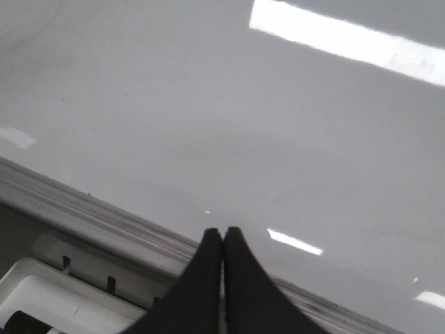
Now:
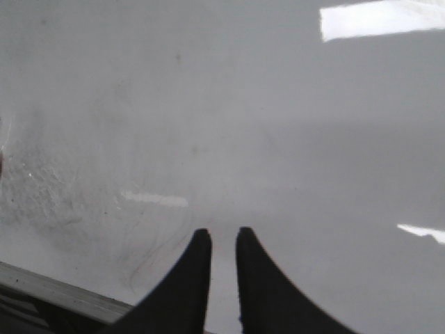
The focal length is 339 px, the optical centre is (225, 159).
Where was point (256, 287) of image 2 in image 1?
on the gripper
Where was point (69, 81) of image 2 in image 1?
out of view
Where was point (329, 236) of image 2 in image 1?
[248, 75]
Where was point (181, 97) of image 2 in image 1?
out of view
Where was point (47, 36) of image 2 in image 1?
out of view
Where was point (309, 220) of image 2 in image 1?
[230, 51]
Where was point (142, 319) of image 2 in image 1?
on the gripper
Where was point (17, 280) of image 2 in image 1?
out of view
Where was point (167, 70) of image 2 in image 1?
out of view
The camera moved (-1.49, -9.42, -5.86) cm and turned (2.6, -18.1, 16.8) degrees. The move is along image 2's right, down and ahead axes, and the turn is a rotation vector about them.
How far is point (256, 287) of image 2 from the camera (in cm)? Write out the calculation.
Same point in image 1: it moves with the camera, so can't triangulate
Estimated depth ≈ 9.6 cm
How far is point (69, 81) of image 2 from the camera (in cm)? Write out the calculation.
Same point in image 1: out of view, so can't triangulate
Estimated depth ≈ 32.7 cm
